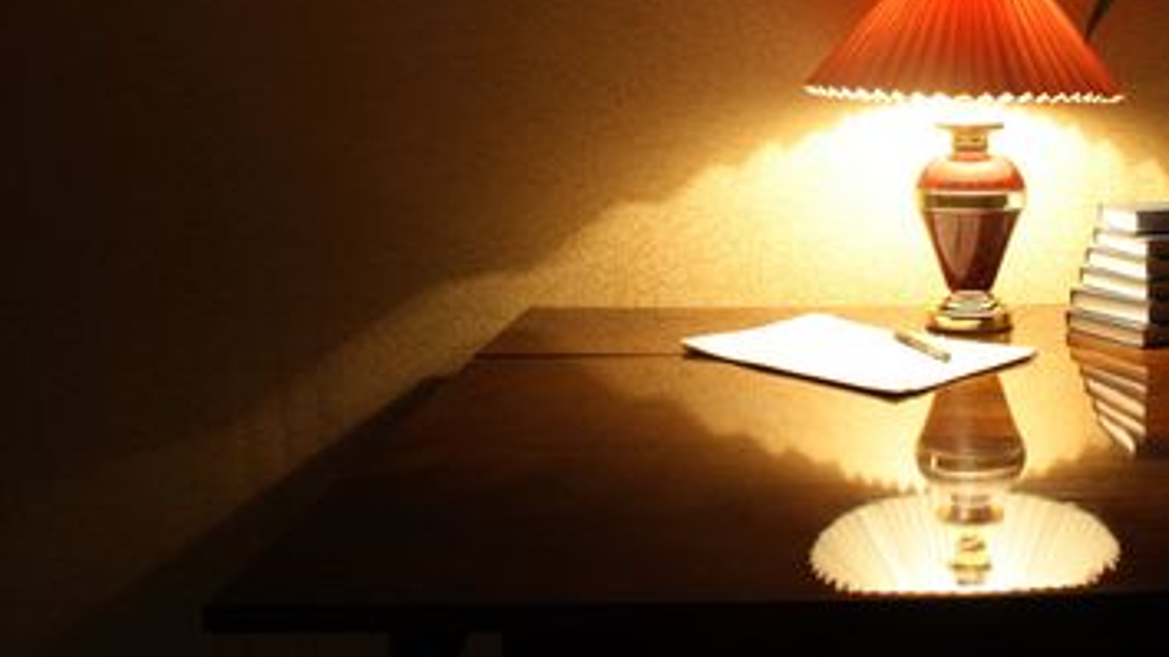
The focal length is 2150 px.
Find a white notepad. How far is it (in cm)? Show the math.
Location: (856, 354)
Opposite edges: (681, 341), (1028, 358)
Apparent size = sqrt((1028 - 681)**2 + (358 - 341)**2) = 347 px
Actual size ~ 36.1 cm
Depth = focal length * actual size / apparent size = 2150 * 36.1 / 347 = 223.7 cm
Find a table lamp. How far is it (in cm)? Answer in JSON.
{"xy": [965, 70], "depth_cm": 224.1}
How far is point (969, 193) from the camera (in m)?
2.32
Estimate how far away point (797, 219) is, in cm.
255.8
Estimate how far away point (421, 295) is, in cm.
252.9
